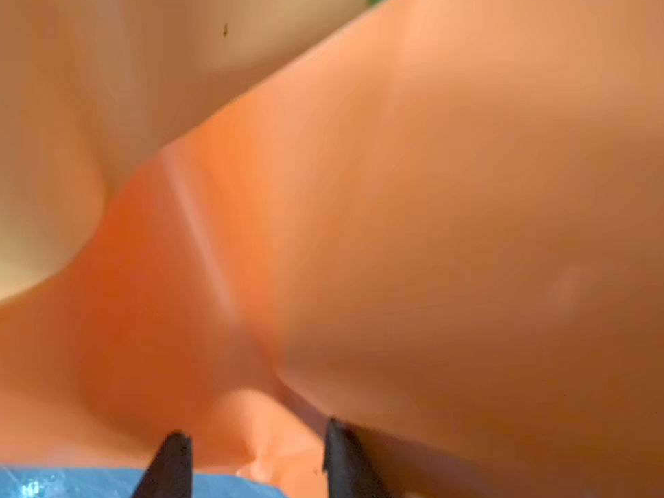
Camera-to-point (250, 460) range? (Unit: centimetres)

12.0

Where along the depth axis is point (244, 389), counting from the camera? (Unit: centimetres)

11.5

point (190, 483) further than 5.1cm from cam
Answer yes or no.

Yes.

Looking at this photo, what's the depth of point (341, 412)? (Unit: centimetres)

10.5

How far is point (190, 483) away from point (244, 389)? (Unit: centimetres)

2.3

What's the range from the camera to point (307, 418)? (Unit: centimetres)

11.0

